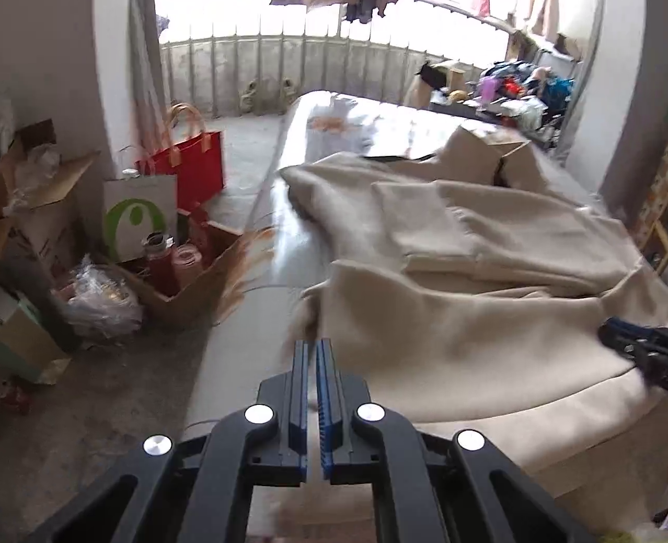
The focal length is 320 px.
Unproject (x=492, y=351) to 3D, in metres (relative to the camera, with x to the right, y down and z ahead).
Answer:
(0.103, 0.051, 0.186)

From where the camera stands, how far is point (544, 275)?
230 mm

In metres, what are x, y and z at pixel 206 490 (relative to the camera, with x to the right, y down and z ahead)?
(-0.024, 0.044, 0.049)

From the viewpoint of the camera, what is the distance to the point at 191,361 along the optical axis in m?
0.66

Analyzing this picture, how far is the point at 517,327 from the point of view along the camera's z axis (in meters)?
0.20

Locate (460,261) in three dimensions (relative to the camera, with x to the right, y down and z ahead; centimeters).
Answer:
(9.8, -0.8, 23.5)

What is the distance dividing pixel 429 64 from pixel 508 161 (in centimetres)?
162.4

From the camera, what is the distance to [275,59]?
178.0 centimetres

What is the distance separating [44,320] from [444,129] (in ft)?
3.42

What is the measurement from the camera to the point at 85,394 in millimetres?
533

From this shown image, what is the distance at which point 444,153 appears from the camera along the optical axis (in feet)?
1.24

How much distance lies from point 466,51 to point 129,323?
2.71 meters

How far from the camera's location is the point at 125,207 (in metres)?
0.73

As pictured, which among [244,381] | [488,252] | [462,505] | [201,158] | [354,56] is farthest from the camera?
[354,56]

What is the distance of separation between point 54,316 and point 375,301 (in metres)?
0.82

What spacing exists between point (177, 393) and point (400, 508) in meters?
0.69

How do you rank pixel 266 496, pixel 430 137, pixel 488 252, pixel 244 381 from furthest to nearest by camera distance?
pixel 430 137
pixel 488 252
pixel 244 381
pixel 266 496

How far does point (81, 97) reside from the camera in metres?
0.55

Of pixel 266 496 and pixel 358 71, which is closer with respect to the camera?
pixel 266 496

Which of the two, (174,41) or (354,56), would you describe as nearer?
(174,41)

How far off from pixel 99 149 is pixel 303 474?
3.142 ft

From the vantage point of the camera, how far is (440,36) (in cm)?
181.5

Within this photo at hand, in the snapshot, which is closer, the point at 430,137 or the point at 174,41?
the point at 430,137
